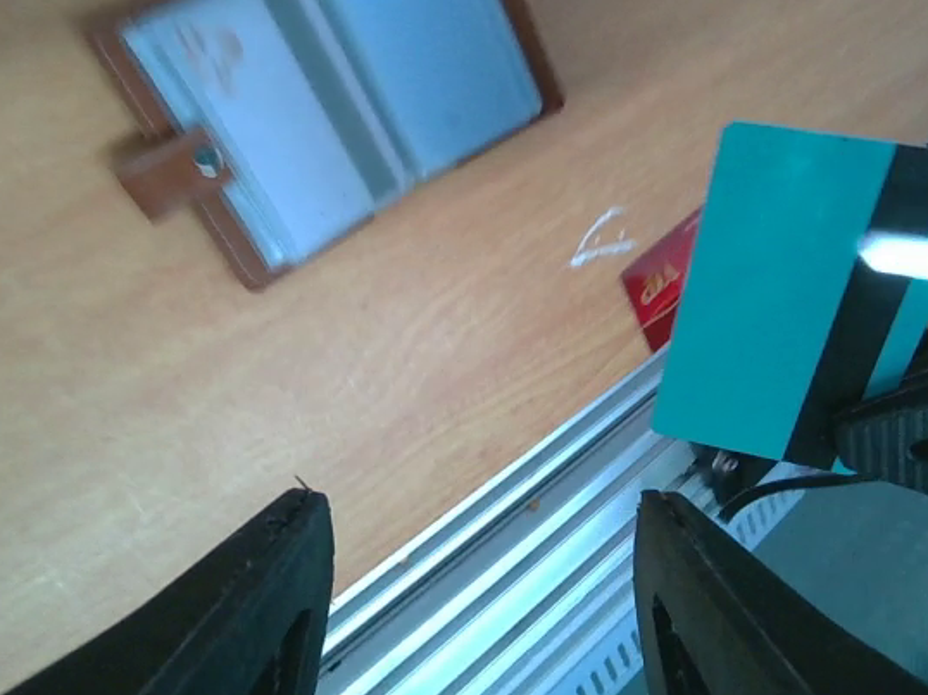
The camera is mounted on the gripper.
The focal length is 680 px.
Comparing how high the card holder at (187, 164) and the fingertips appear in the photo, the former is higher.
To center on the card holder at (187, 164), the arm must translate left.
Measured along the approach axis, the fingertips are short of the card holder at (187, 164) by 149 mm.
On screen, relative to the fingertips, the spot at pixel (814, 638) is lower.
